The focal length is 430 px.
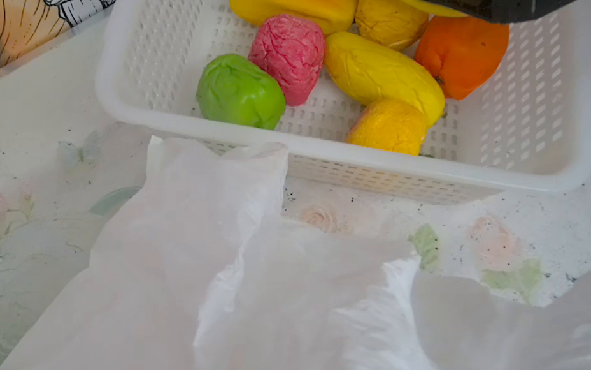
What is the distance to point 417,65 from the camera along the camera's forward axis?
42.0cm

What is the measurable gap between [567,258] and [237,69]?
318 millimetres

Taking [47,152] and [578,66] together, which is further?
[47,152]

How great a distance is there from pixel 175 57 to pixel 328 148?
7.89 inches

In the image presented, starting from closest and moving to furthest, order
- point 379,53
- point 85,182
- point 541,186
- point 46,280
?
point 541,186 → point 46,280 → point 85,182 → point 379,53

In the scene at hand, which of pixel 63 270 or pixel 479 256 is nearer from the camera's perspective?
pixel 63 270

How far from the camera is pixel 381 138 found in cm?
36.6

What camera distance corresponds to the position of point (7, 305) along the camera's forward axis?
1.090 feet

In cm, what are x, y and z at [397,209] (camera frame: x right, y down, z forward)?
(8.9, 2.3, 41.0)

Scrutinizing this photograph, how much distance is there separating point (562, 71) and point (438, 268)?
162mm

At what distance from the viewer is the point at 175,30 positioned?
0.420m

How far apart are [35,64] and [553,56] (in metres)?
0.479

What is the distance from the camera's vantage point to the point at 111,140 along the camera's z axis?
0.414 meters

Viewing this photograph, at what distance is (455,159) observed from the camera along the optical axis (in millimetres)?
432

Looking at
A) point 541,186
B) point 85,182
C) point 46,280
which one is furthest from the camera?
point 85,182

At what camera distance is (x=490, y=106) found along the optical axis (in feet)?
1.412

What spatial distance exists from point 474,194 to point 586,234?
119mm

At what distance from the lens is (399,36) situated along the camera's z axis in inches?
17.36

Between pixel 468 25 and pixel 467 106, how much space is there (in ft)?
0.250

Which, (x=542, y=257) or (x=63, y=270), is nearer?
(x=63, y=270)

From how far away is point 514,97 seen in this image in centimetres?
40.5

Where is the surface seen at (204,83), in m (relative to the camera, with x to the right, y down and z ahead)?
(-0.080, -0.079, 0.372)

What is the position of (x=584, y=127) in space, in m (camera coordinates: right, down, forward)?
(0.189, -0.033, 0.327)
